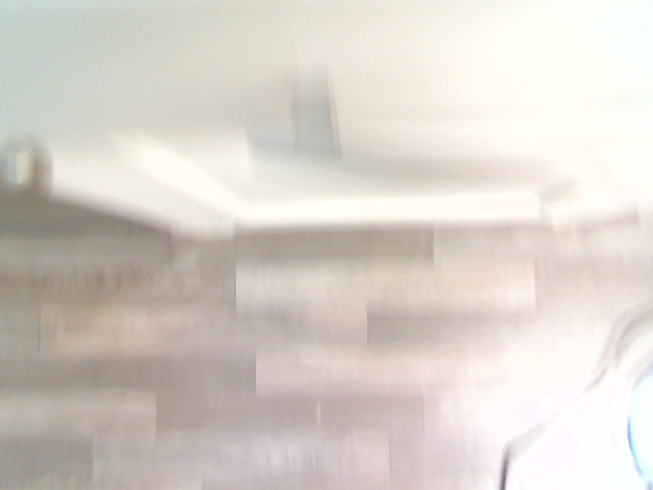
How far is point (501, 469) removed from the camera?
0.90m

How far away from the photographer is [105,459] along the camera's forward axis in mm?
932

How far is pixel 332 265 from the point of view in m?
0.92

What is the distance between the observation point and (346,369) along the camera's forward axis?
3.007 ft

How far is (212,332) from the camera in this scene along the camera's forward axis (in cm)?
92.5

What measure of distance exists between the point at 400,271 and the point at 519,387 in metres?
0.24

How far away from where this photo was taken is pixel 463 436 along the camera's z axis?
0.91 m

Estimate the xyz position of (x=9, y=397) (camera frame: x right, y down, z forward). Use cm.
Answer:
(-47.9, 23.8, 94.0)

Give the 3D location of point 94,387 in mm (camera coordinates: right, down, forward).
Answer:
(-349, 221, 934)

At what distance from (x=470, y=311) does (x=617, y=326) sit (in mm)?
210

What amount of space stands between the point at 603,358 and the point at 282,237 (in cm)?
49.9

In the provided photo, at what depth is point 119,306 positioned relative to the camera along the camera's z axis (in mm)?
931

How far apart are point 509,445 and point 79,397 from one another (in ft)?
2.10

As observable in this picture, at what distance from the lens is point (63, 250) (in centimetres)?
93.4

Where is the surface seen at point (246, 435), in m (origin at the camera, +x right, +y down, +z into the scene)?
(-0.121, 0.290, 0.922)

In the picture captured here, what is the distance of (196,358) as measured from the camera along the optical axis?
927 mm

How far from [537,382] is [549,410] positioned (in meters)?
0.04

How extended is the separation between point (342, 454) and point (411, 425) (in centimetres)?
11.1
